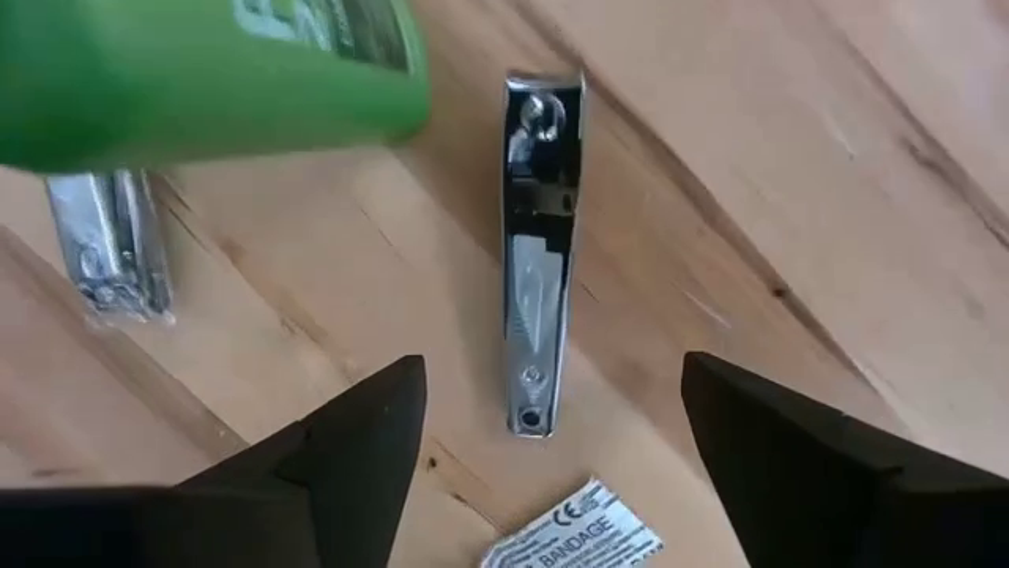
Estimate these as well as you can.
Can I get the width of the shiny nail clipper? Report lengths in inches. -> 0.6 inches
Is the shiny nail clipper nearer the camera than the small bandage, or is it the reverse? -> the shiny nail clipper
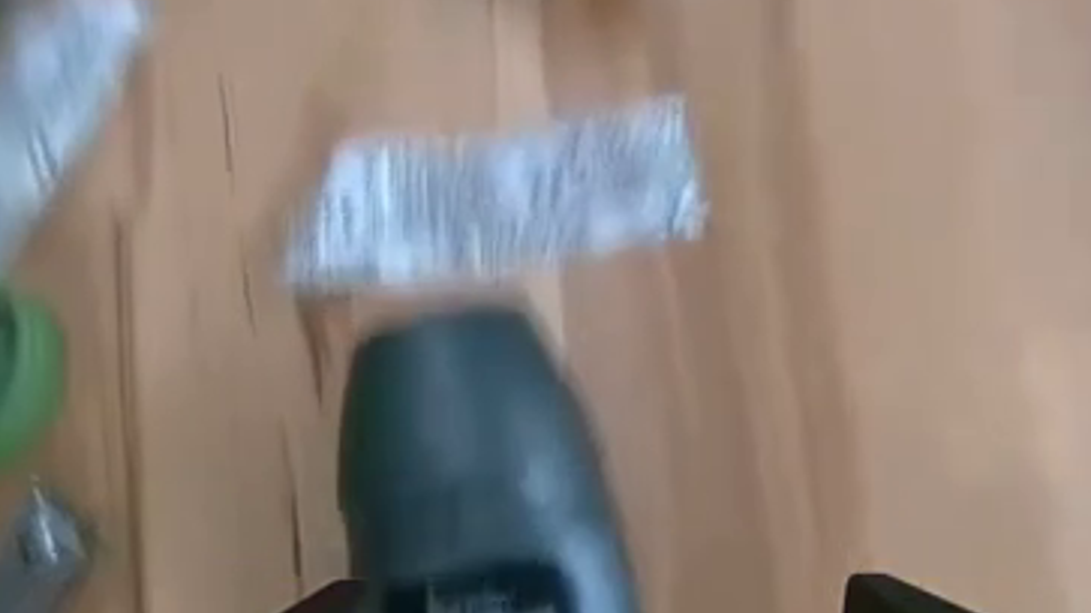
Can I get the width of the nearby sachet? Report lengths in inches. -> 1.2 inches
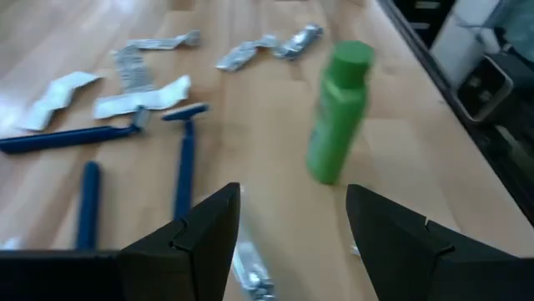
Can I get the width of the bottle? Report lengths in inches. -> 1.1 inches
